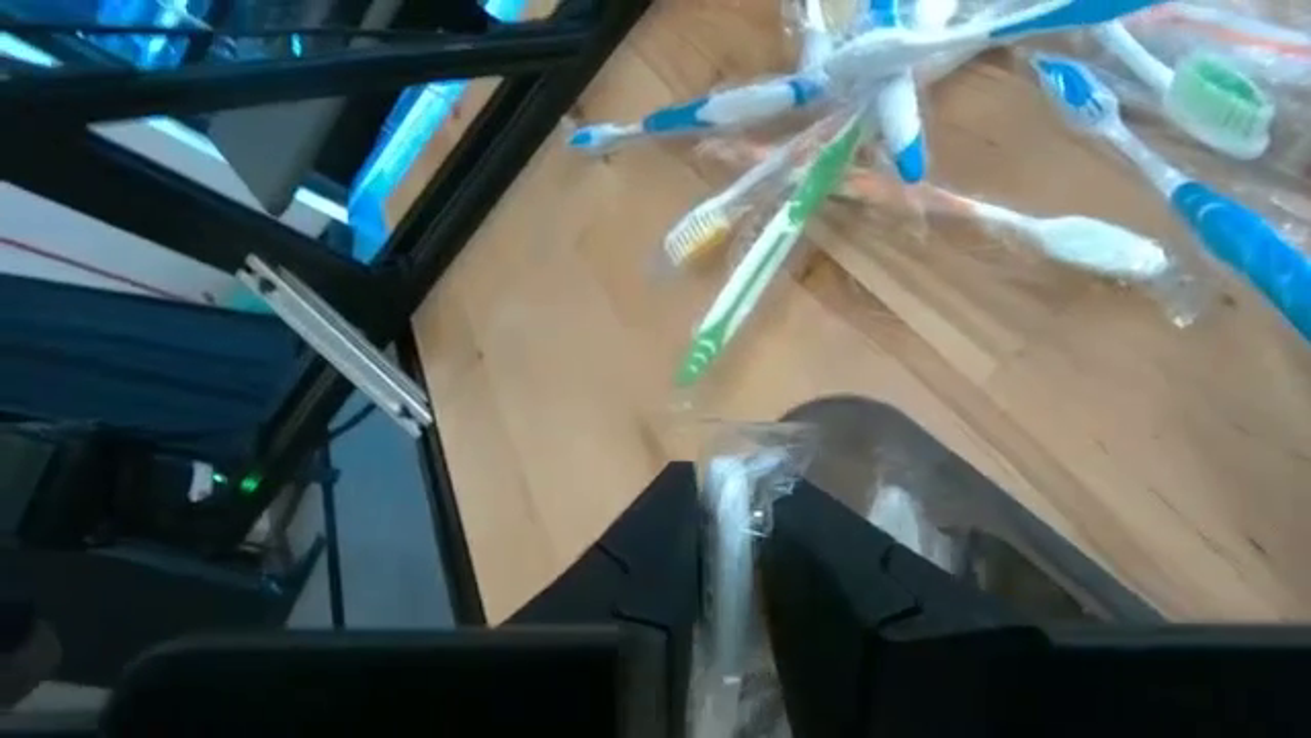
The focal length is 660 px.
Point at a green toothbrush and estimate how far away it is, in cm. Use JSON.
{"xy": [767, 255], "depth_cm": 26.2}
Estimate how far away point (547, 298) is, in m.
0.37
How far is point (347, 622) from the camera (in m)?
2.01
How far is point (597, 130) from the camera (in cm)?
38.3
